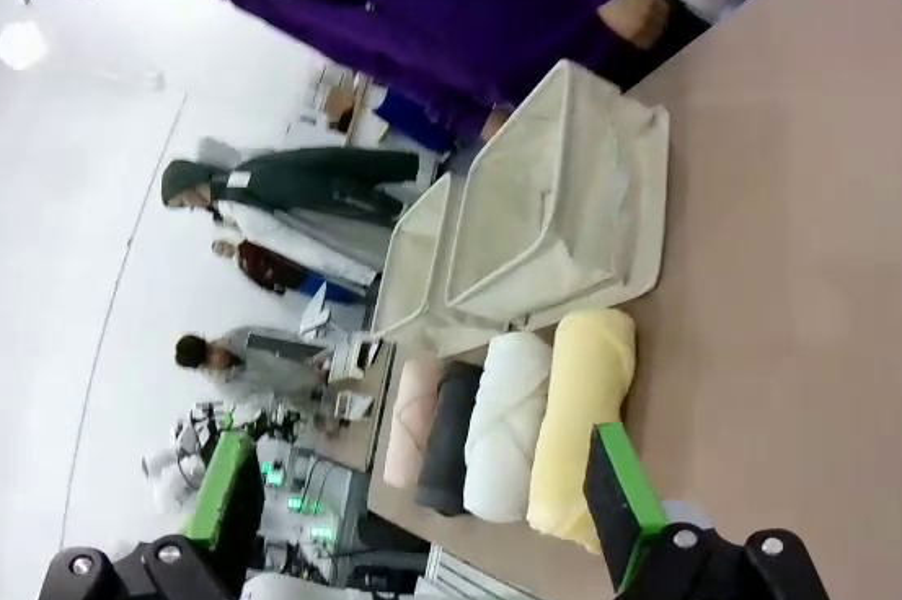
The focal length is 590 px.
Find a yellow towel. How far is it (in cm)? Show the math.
Pixel: (591, 372)
Edge pixels: (562, 537), (602, 310)
Size in the image = √((602 − 562)² + (537 − 310)²) = 230 px
Real size ≈ 21.2 cm
Distance from the camera = focal length × real size / size in the image = 590 × 21.2 / 230 = 54.4 cm
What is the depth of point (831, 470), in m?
0.314
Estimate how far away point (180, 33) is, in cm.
401.6
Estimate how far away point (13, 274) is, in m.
4.711
